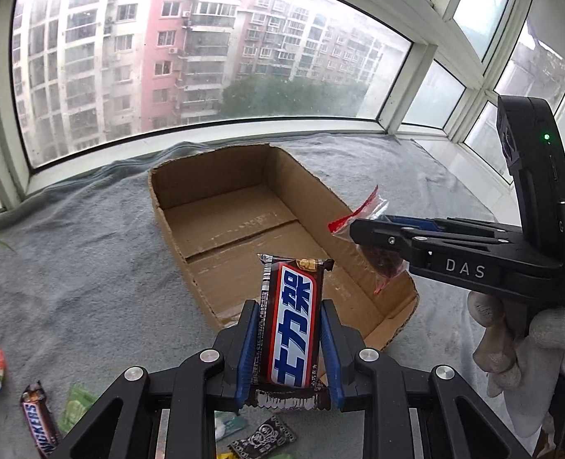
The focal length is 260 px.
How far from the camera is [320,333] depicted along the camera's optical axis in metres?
0.100

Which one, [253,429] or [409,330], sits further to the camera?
[409,330]

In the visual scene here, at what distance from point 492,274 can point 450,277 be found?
23mm

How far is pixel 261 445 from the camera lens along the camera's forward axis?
0.458ft

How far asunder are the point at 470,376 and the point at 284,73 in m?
0.567

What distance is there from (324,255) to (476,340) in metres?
0.259

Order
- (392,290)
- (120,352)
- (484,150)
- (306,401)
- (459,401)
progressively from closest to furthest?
(459,401)
(306,401)
(120,352)
(392,290)
(484,150)

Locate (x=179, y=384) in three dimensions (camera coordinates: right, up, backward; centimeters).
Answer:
(-3.0, -4.4, -5.9)

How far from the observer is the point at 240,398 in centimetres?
6.2

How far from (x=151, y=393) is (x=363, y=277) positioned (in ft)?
0.803

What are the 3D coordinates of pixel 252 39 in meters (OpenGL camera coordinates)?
(-0.050, 0.310, -0.330)

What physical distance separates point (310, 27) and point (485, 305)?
1.606ft

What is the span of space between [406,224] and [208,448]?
0.191 meters

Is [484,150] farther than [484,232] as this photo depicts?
Yes

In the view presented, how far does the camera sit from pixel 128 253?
0.764ft

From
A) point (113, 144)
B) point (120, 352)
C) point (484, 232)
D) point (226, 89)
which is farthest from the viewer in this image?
point (226, 89)

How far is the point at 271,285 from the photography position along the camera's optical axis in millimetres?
109

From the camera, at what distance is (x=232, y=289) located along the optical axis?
0.234 meters

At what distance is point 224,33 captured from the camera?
11.69 inches

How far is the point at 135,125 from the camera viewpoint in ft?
1.065

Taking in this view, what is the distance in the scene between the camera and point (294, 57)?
0.398m

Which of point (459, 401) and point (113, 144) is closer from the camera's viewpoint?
point (459, 401)

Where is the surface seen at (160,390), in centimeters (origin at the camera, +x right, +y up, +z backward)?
(-3.7, -4.8, -5.9)
